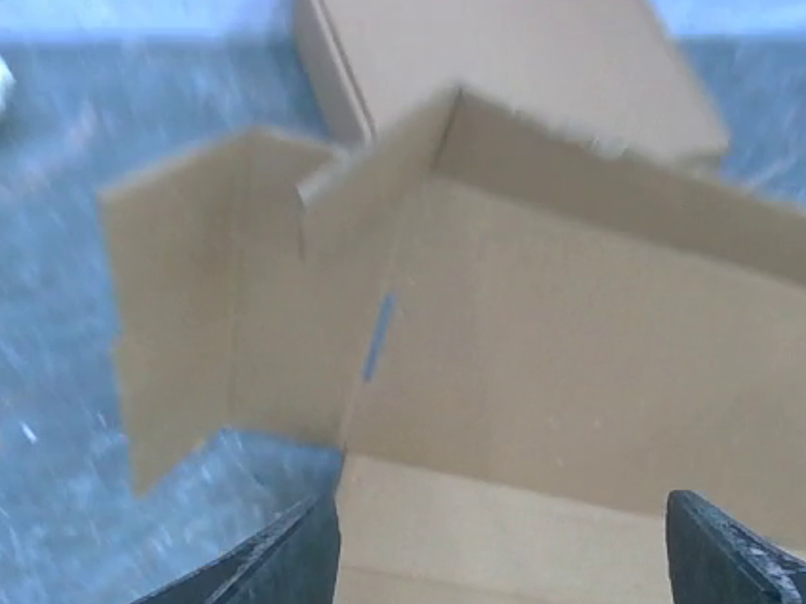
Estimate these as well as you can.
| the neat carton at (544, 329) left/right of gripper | right |
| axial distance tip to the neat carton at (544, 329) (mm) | 160 |
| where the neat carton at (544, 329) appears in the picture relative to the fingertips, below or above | above |
